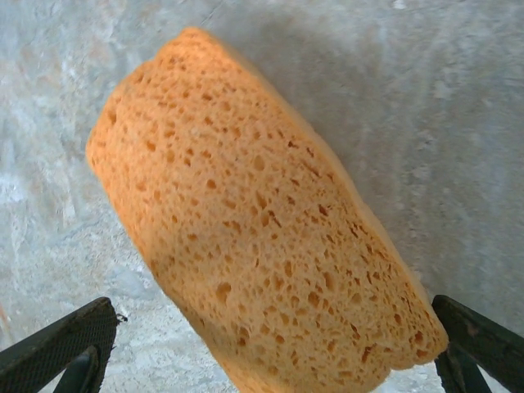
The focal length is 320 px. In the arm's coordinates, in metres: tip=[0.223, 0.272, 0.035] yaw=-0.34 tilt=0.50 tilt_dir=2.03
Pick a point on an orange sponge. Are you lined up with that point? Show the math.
Orange sponge: at (260, 225)
Spot straight below the gripper: (272, 314)
Offset right in the picture: about -0.001 m
Offset up in the picture: about 0.028 m
Picture right, in the arm's axes = (cos(yaw), sin(yaw)) = (cos(-0.34), sin(-0.34)) = (0.943, -0.333)
Picture up, in the arm's axes = (-sin(yaw), cos(yaw)) = (0.333, 0.943)
Move = offset right * picture right + offset up * picture up = -0.001 * (0.943, -0.333) + 0.028 * (0.333, 0.943) = (0.008, 0.027) m
New position = tip + move = (0.223, 0.272) + (0.008, 0.027) = (0.231, 0.299) m
Distance to move = sqrt(0.008^2 + 0.027^2) = 0.028 m
Lined up (within 0.02 m)? 0.028 >= 0.02, so no
